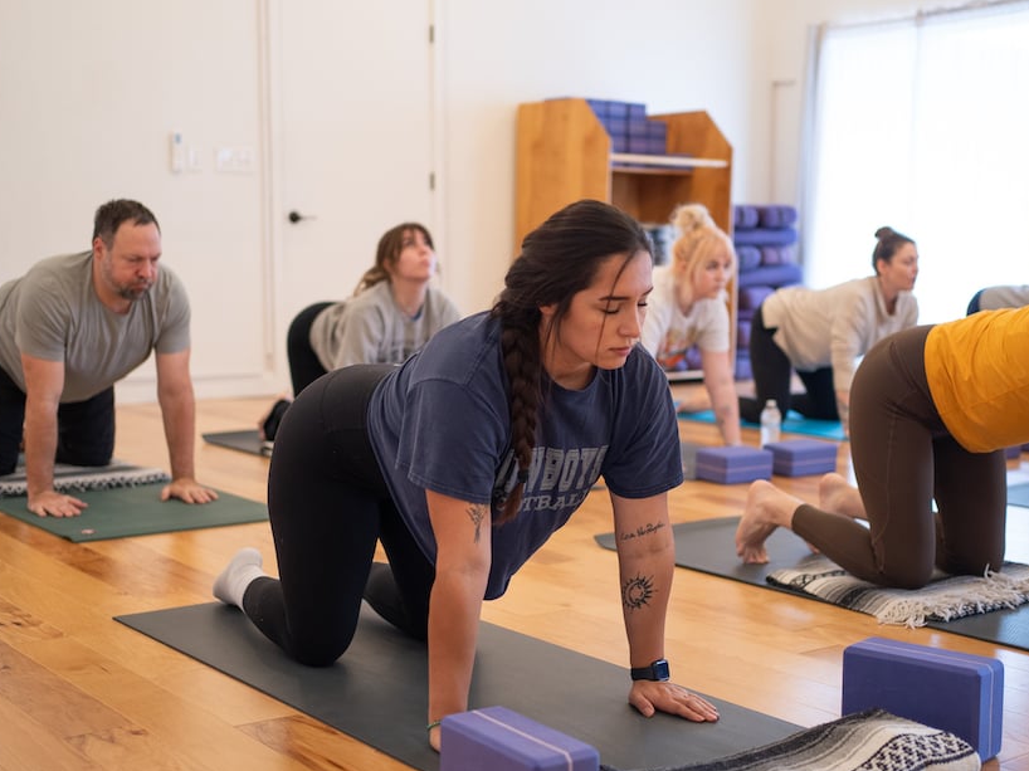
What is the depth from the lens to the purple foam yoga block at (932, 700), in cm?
207.0
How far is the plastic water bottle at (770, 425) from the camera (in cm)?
530.5
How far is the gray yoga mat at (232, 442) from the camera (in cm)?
531.6
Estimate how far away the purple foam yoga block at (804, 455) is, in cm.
480.1
